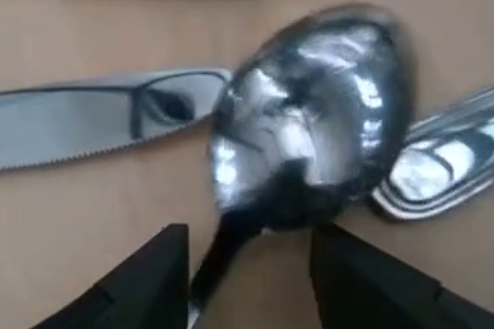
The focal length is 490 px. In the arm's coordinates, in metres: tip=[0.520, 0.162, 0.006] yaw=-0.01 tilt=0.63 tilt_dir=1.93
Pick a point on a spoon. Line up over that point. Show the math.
Spoon: at (311, 131)
Spot straight below the gripper: (258, 242)
Offset right in the picture ≈ 0.013 m
Offset up in the picture ≈ 0.021 m
Picture right, in the arm's axes = (cos(yaw), sin(yaw)) = (cos(-0.01), sin(-0.01)) = (1.000, -0.010)
Picture up, in the arm's axes = (-sin(yaw), cos(yaw)) = (0.010, 1.000)
Move = offset right * picture right + offset up * picture up = 0.013 * (1.000, -0.010) + 0.021 * (0.010, 1.000) = (0.013, 0.021) m
Goal = tip + move = (0.520, 0.162) + (0.013, 0.021) = (0.533, 0.183) m
Length of the move = sqrt(0.013^2 + 0.021^2) = 0.025 m
Lined up before the move (within 0.02 m)? 0.025 >= 0.02, so no
